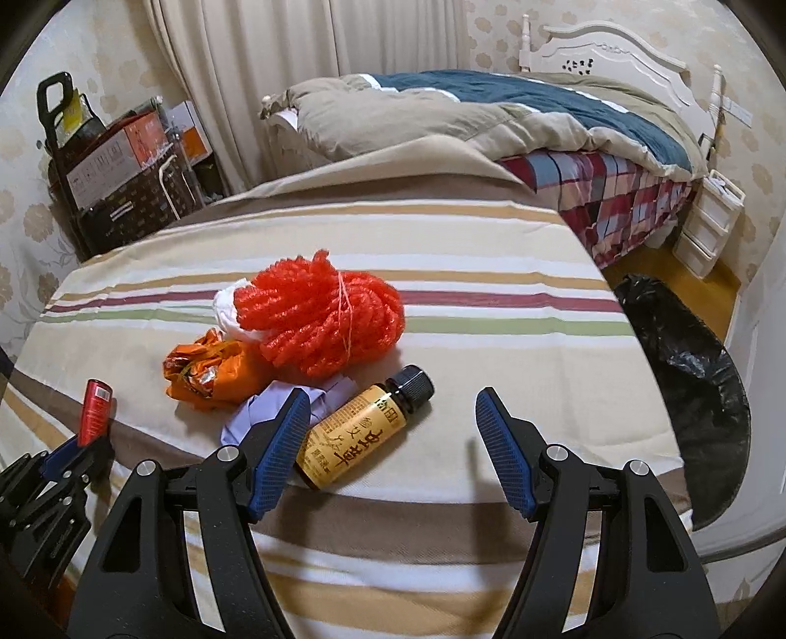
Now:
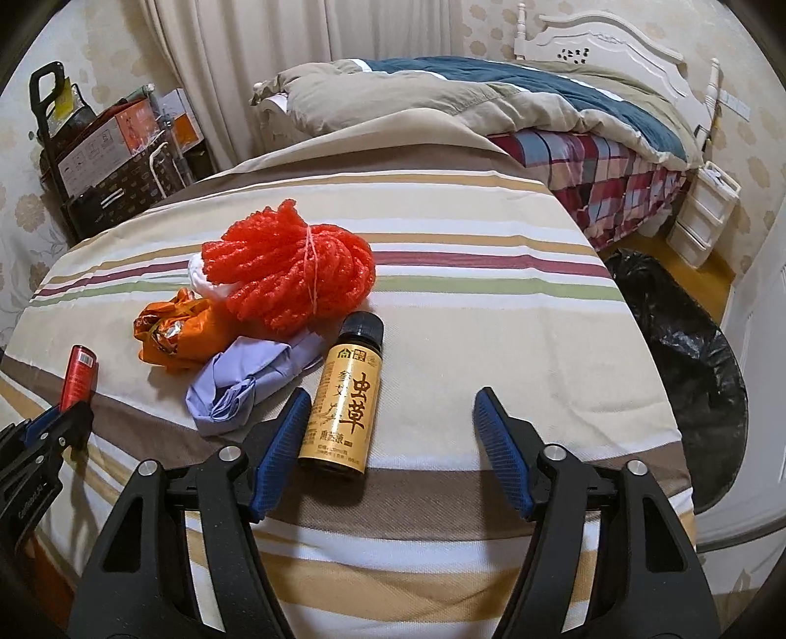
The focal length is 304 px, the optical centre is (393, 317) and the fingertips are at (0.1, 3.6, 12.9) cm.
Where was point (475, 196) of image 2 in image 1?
[491, 229]
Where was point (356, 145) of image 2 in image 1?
[373, 174]
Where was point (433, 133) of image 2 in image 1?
[448, 162]
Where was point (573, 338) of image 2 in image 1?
[585, 374]
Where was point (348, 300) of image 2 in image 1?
[379, 346]
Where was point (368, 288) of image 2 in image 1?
[398, 334]
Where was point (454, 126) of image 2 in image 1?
[468, 154]
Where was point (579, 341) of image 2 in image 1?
[591, 378]
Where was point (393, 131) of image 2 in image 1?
[409, 160]
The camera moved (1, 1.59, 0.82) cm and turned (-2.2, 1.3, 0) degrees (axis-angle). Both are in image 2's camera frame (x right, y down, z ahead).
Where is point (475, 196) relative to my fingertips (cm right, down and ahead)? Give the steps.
Match in image 1: (491, 229)
Lens distortion: too large to triangulate
Depth ≈ 22.2 cm
Right of the camera ≈ 6.5 cm
Down from the camera ≈ -9.6 cm
From the fingertips = (right, down, depth) − fingertips = (6.5, -9.6, 22.2) − (0.1, 3.6, 12.9) = (6.4, -13.2, 9.3) cm
Between the fingers? no
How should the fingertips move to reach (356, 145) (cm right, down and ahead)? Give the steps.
Match in image 1: (373, 174)
Lens distortion: too large to triangulate
Depth ≈ 26.1 cm
Right of the camera ≈ -3.6 cm
Down from the camera ≈ -16.7 cm
From the fingertips = (right, down, depth) − fingertips = (-3.6, -16.7, 26.1) − (0.1, 3.6, 12.9) = (-3.7, -20.3, 13.2) cm
Between the fingers? no
